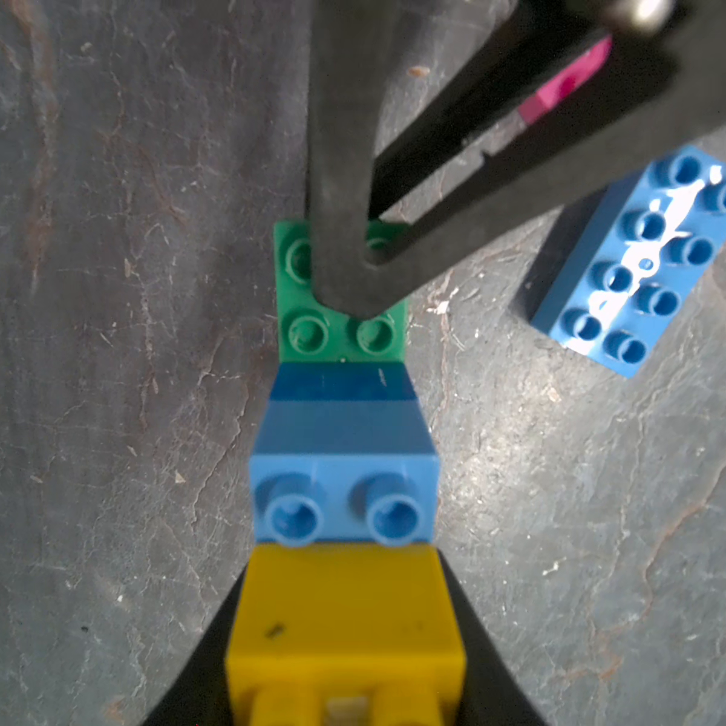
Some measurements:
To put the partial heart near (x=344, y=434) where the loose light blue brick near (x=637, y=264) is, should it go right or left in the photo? Right
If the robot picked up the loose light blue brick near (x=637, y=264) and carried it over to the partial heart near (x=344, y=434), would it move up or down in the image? Down
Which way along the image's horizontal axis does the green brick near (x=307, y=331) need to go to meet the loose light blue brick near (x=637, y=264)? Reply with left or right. Right
